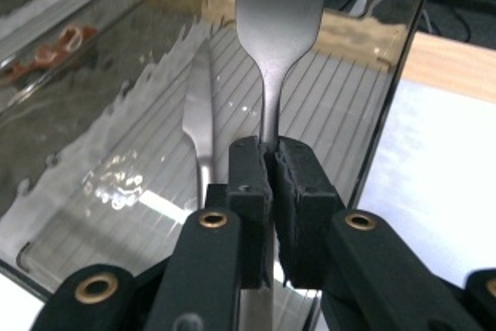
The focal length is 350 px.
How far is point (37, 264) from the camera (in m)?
0.19
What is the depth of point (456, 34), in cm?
139.6
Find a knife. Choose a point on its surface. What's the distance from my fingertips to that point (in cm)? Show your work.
Where the fingertips would meet: at (259, 159), depth ≈ 11.2 cm
Knife: at (197, 112), depth ≈ 24.9 cm
Ahead = object depth - fingertip depth = 24.9 - 11.2 = 13.7 cm
Right of the fingertips ≈ -3.3 cm
Down from the fingertips ≈ -2.5 cm
Distance = sqrt(ahead^2 + right^2 + down^2) = sqrt(13.7^2 + (-3.3)^2 + (-2.5)^2) = 14.3 cm
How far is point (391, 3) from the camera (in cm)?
24.3
